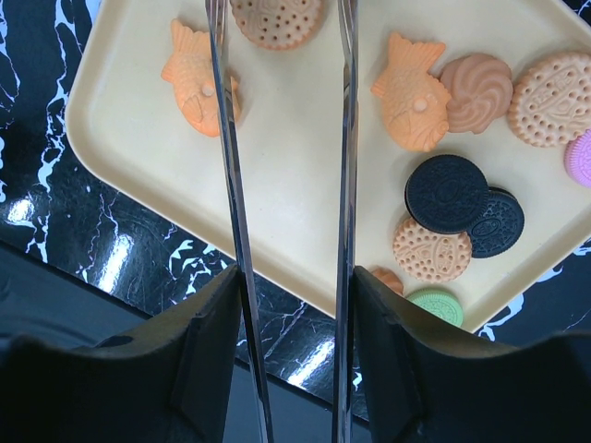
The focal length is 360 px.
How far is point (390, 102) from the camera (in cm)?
19.4
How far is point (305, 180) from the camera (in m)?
0.23
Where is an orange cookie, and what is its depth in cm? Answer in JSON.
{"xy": [434, 257], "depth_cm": 22.8}
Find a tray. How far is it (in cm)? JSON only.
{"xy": [130, 134], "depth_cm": 22.8}
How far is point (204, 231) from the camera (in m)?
0.25
